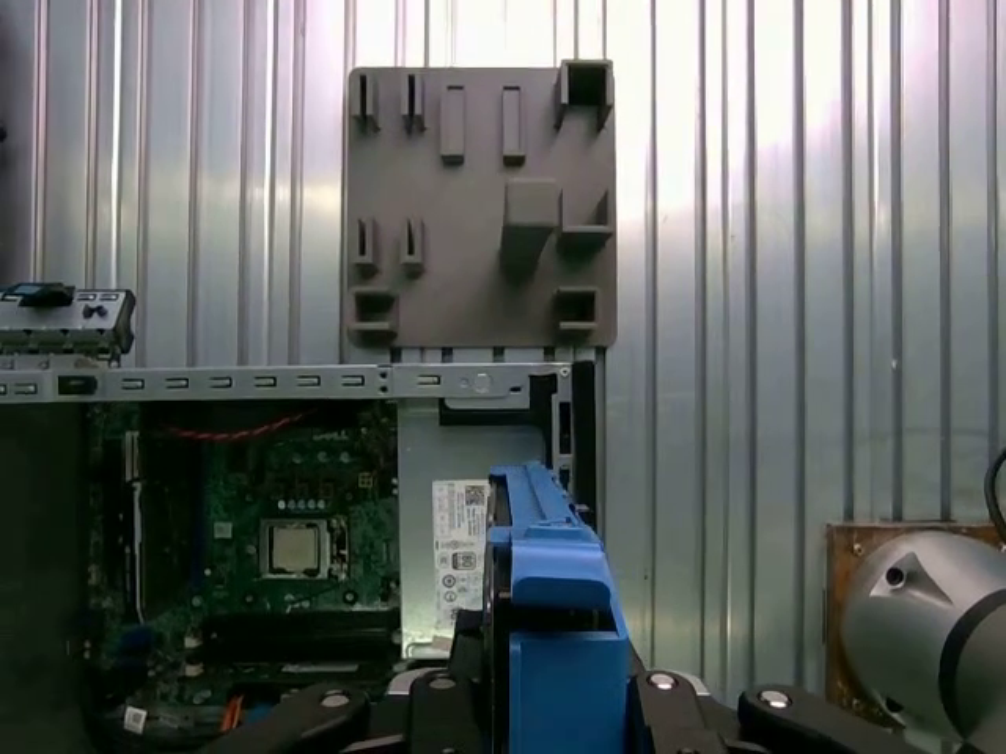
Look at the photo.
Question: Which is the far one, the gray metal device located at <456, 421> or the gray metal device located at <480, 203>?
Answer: The gray metal device located at <480, 203> is the more distant one.

